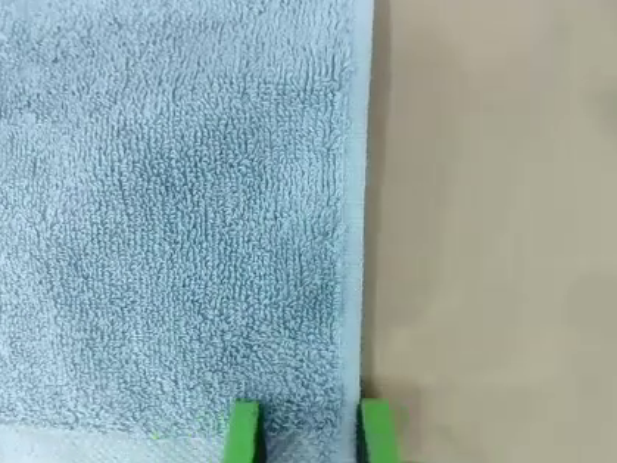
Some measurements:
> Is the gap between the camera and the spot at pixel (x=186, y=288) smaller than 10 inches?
Yep.
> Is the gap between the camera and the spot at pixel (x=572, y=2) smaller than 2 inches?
Nope.
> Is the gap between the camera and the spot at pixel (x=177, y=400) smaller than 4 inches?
Nope.
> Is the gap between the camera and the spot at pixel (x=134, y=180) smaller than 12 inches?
Yep.
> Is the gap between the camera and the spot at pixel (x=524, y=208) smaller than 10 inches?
Yep.
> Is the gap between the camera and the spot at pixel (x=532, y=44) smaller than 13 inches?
Yep.
